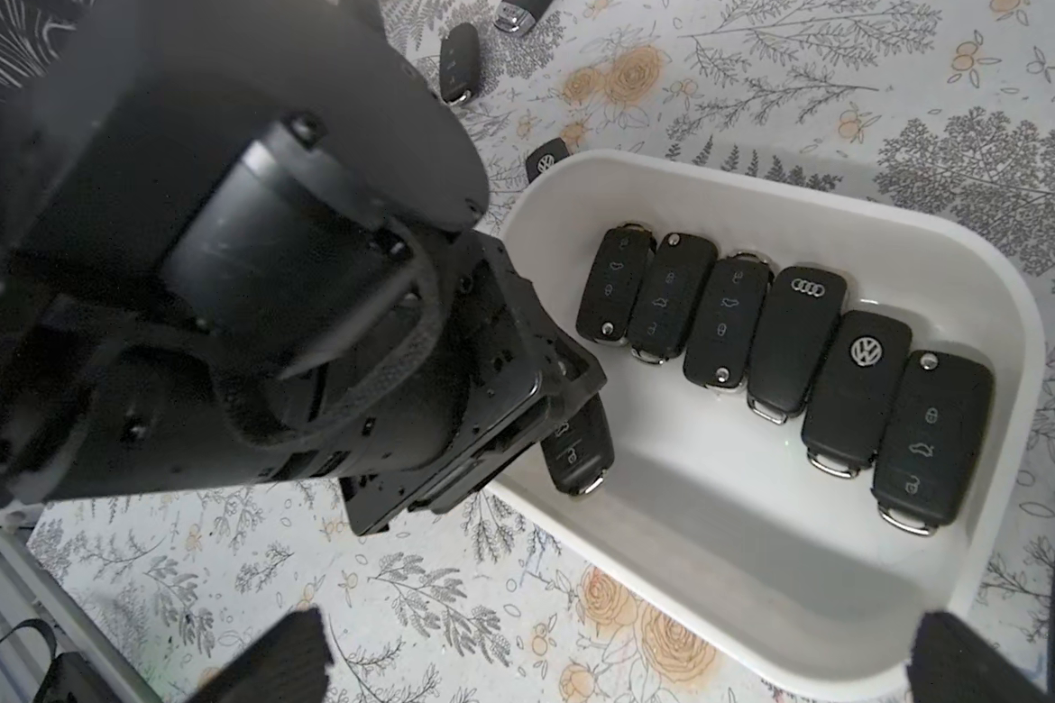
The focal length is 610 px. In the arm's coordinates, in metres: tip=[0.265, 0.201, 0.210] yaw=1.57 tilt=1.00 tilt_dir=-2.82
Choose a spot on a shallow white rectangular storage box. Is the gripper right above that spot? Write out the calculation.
Shallow white rectangular storage box: pixel (755, 545)
Where the gripper would land: (821, 634)
Gap right in the image ~ -0.027 m
Gap up in the image ~ 0.033 m
Image right, in the arm's axes = (cos(yaw), sin(yaw)) = (cos(1.57), sin(1.57)) = (0.001, 1.000)
Image up, in the arm's axes = (-sin(yaw), cos(yaw)) = (-1.000, 0.001)
Move = gap right * image right + gap up * image up = -0.027 * (0.001, 1.000) + 0.033 * (-1.000, 0.001) = (-0.033, -0.027) m
Target = tip + move = (0.265, 0.201) + (-0.033, -0.027) = (0.232, 0.174) m
Distance to move = sqrt((-0.033)**2 + (-0.027)**2) = 0.043 m
Lined up (within 0.02 m)? 0.043 >= 0.02, so no
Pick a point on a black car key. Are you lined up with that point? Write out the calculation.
Black car key: pixel (869, 351)
Where the gripper would land: (821, 634)
Gap right in the image ~ 0.036 m
Gap up in the image ~ 0.103 m
Image right, in the arm's axes = (cos(yaw), sin(yaw)) = (cos(1.57), sin(1.57)) = (0.001, 1.000)
Image up, in the arm's axes = (-sin(yaw), cos(yaw)) = (-1.000, 0.001)
Move = gap right * image right + gap up * image up = 0.036 * (0.001, 1.000) + 0.103 * (-1.000, 0.001) = (-0.103, 0.036) m
Target = tip + move = (0.265, 0.201) + (-0.103, 0.036) = (0.162, 0.237) m
Distance to move = sqrt((-0.103)**2 + 0.036**2) = 0.109 m
Lined up (within 0.02 m)? 0.109 >= 0.02, so no
